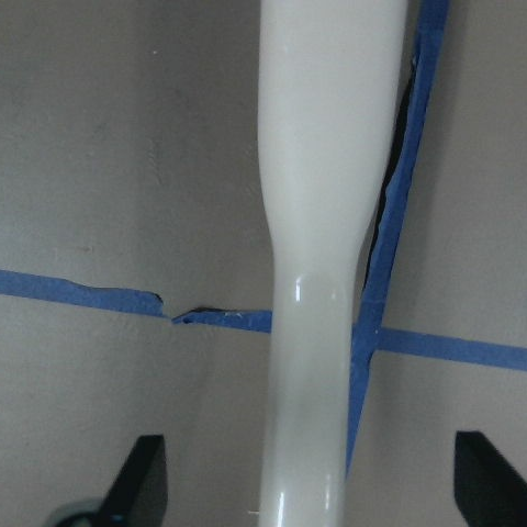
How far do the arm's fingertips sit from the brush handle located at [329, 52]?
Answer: around 0.117 m
